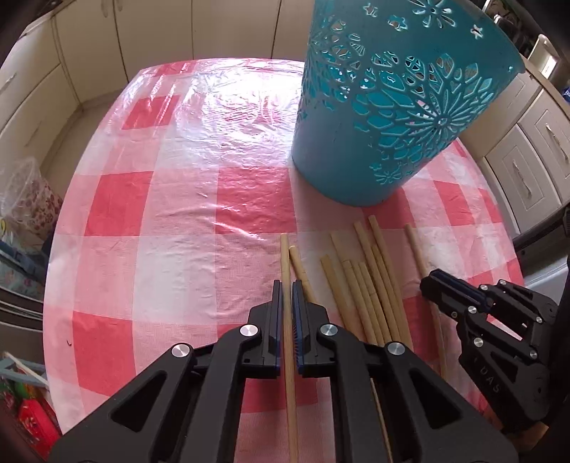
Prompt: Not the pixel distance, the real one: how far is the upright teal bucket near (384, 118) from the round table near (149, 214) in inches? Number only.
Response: 6.1

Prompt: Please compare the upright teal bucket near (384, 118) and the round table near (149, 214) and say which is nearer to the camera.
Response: upright teal bucket

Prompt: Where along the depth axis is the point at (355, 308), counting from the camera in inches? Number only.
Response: 5.2

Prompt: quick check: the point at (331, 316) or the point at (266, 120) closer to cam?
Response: point at (331, 316)

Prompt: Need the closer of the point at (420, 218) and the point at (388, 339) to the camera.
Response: point at (388, 339)

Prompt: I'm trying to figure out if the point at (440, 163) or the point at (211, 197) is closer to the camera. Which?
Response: point at (211, 197)

